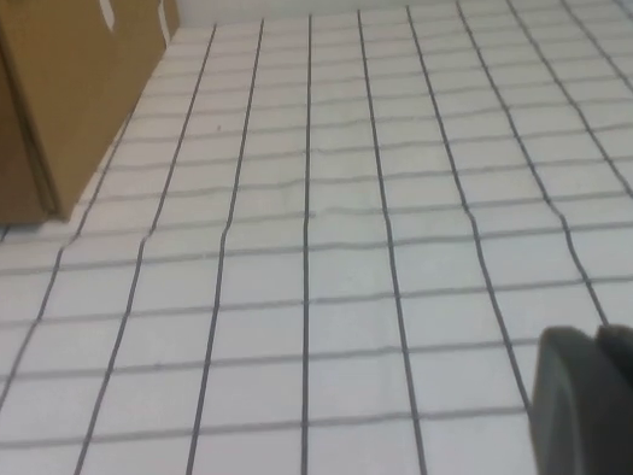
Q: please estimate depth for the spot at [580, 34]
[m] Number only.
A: 0.633
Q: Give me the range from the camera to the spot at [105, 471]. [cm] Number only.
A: 30.4
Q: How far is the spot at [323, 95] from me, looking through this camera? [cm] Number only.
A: 58.7
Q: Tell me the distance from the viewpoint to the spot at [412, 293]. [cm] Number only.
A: 37.6
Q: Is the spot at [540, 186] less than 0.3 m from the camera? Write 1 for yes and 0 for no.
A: 0
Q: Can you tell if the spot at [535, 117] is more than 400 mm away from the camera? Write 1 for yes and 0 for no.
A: 1
